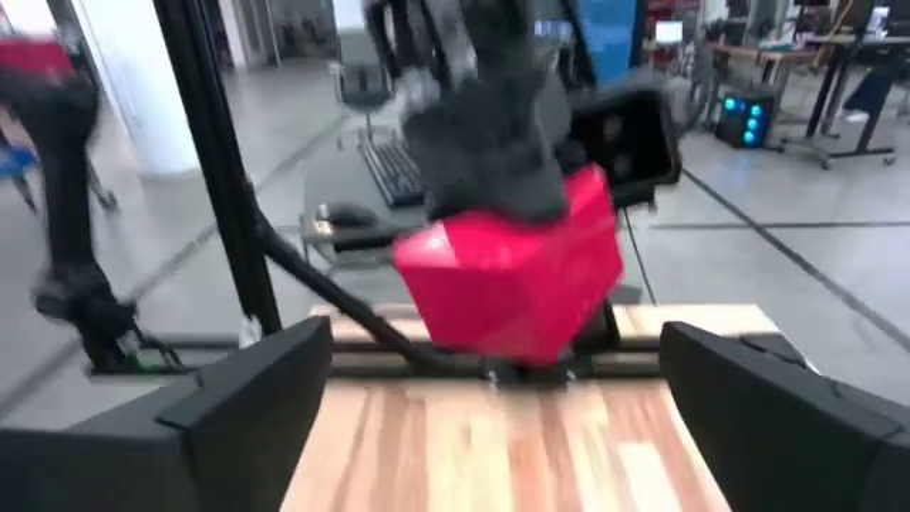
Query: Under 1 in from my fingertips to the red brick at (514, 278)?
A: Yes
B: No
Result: A
